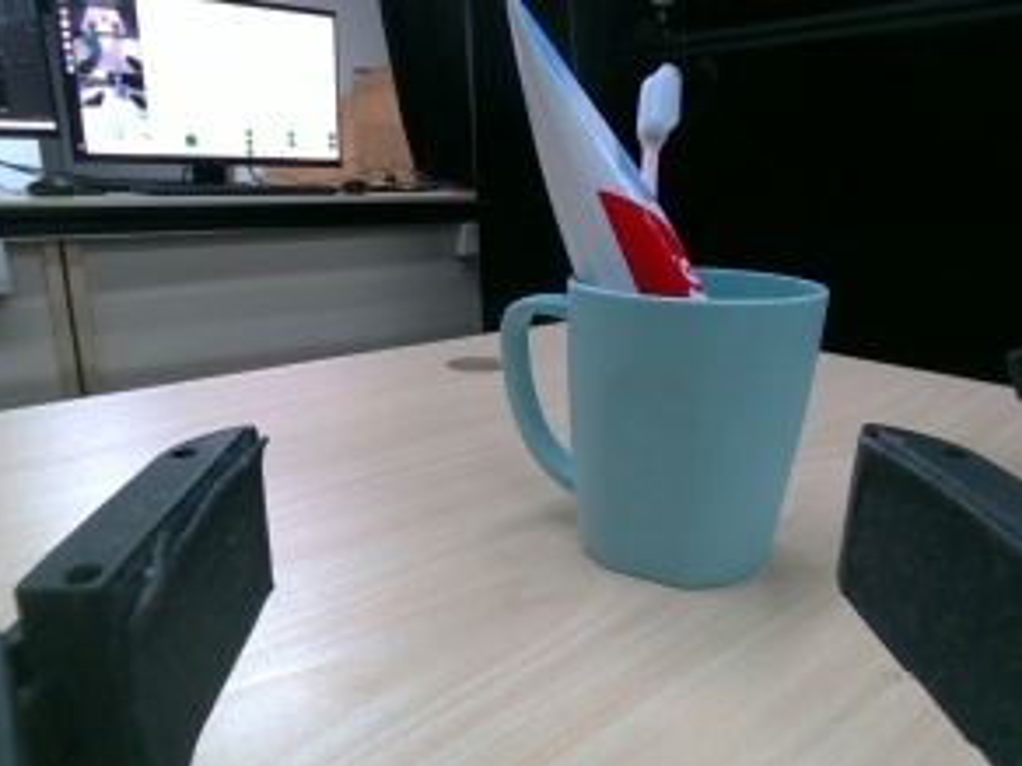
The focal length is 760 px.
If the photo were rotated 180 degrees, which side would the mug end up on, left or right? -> Left
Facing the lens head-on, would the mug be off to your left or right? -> Left
